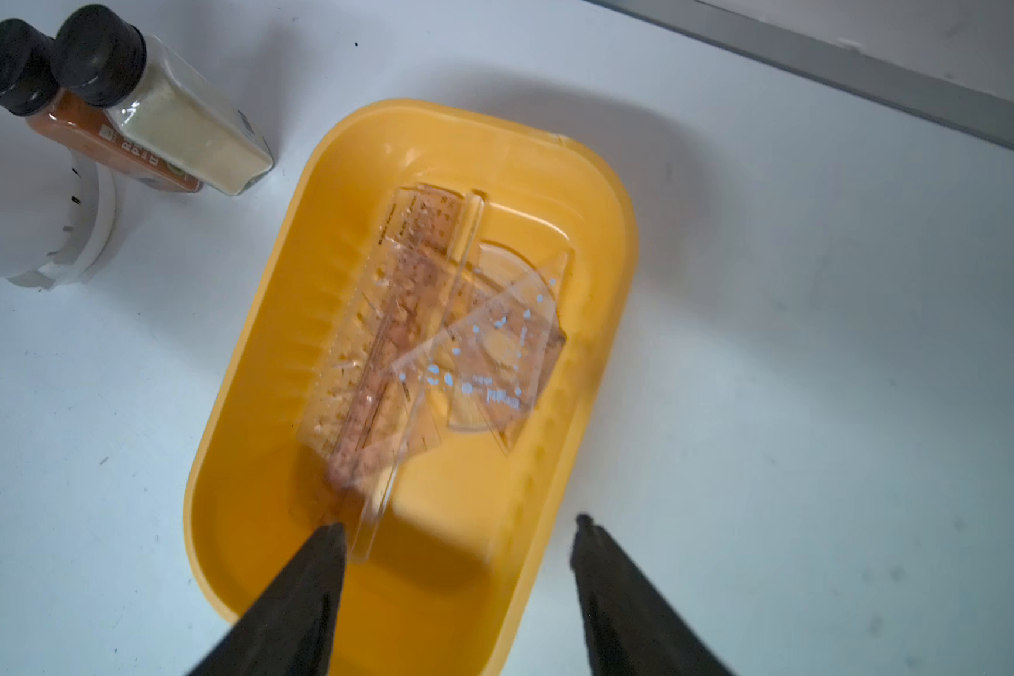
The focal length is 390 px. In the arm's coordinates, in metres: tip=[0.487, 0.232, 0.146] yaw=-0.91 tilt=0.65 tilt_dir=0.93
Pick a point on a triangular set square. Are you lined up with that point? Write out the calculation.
Triangular set square: pixel (475, 363)
Where the gripper would land if lowered vertically: (502, 459)
Error right in the image ≈ -0.015 m
Error up in the image ≈ 0.049 m
Image right, in the arm's axes = (cos(yaw), sin(yaw)) = (cos(-0.91), sin(-0.91)) = (0.614, -0.790)
Image up, in the arm's axes = (-sin(yaw), cos(yaw)) = (0.790, 0.614)
Move = error right · image right + error up · image up = -0.015 · (0.614, -0.790) + 0.049 · (0.790, 0.614) = (0.030, 0.042) m
Goal = tip + move = (0.487, 0.232) + (0.030, 0.042) = (0.517, 0.274) m
Distance to move = √(0.030² + 0.042²) = 0.052 m
Lined up (within 0.02 m)? 0.052 ≥ 0.02, so no
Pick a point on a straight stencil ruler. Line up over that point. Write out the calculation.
Straight stencil ruler: pixel (379, 351)
Where the gripper would land if lowered vertically: (502, 459)
Error right in the image ≈ -0.071 m
Error up in the image ≈ 0.057 m
Image right, in the arm's axes = (cos(yaw), sin(yaw)) = (cos(-0.91), sin(-0.91)) = (0.614, -0.790)
Image up, in the arm's axes = (-sin(yaw), cos(yaw)) = (0.790, 0.614)
Move = error right · image right + error up · image up = -0.071 · (0.614, -0.790) + 0.057 · (0.790, 0.614) = (0.001, 0.091) m
Goal = tip + move = (0.487, 0.232) + (0.001, 0.091) = (0.488, 0.323) m
Distance to move = √(0.001² + 0.091²) = 0.091 m
Lined up before the move (within 0.02 m)? 0.091 ≥ 0.02, so no
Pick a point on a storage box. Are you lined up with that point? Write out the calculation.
Storage box: pixel (622, 229)
Where the gripper would land if lowered vertically: (502, 459)
Error right in the image ≈ 0.056 m
Error up in the image ≈ 0.097 m
Image right, in the arm's axes = (cos(yaw), sin(yaw)) = (cos(-0.91), sin(-0.91)) = (0.614, -0.790)
Image up, in the arm's axes = (-sin(yaw), cos(yaw)) = (0.790, 0.614)
Move = error right · image right + error up · image up = 0.056 · (0.614, -0.790) + 0.097 · (0.790, 0.614) = (0.111, 0.015) m
Goal = tip + move = (0.487, 0.232) + (0.111, 0.015) = (0.598, 0.247) m
Distance to move = √(0.111² + 0.015²) = 0.112 m
Lined up (within 0.02 m)? 0.112 ≥ 0.02, so no
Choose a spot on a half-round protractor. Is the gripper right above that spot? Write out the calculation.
Half-round protractor: pixel (505, 272)
Where the gripper would land if lowered vertically: (502, 459)
Error right in the image ≈ 0.004 m
Error up in the image ≈ 0.098 m
Image right, in the arm's axes = (cos(yaw), sin(yaw)) = (cos(-0.91), sin(-0.91)) = (0.614, -0.790)
Image up, in the arm's axes = (-sin(yaw), cos(yaw)) = (0.790, 0.614)
Move = error right · image right + error up · image up = 0.004 · (0.614, -0.790) + 0.098 · (0.790, 0.614) = (0.080, 0.057) m
Goal = tip + move = (0.487, 0.232) + (0.080, 0.057) = (0.567, 0.289) m
Distance to move = √(0.080² + 0.057²) = 0.098 m
Lined up (within 0.02 m)? 0.098 ≥ 0.02, so no
